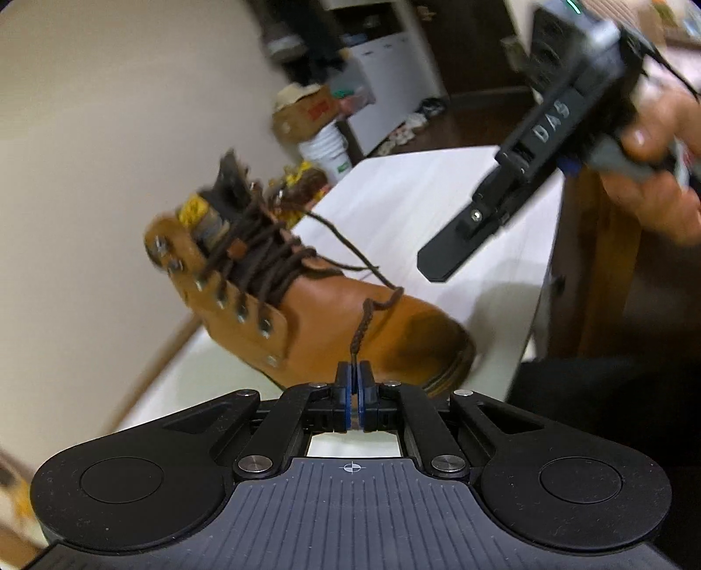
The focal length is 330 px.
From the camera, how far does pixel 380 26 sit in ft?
8.88

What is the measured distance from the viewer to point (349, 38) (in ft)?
8.08

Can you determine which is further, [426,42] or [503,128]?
[426,42]

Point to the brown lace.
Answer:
(360, 326)

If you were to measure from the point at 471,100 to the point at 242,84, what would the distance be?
248.3cm

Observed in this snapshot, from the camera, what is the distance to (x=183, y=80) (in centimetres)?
158.5

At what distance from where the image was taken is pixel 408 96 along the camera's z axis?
2857mm

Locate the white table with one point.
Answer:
(438, 197)

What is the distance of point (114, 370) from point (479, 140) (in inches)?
117.03

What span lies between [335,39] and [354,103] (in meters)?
0.58

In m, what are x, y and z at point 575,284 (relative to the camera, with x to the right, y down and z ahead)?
(0.850, -0.014, 1.036)

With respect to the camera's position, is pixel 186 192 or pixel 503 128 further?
pixel 503 128

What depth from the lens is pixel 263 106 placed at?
6.830ft

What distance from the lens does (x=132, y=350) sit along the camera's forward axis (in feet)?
5.40

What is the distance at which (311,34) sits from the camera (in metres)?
1.98

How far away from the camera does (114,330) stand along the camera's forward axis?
5.100ft

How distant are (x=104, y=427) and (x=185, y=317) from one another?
925mm

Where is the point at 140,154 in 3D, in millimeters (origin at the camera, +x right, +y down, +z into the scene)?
(-1188, -766, 1513)

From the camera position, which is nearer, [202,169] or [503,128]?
[202,169]

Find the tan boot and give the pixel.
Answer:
(315, 307)
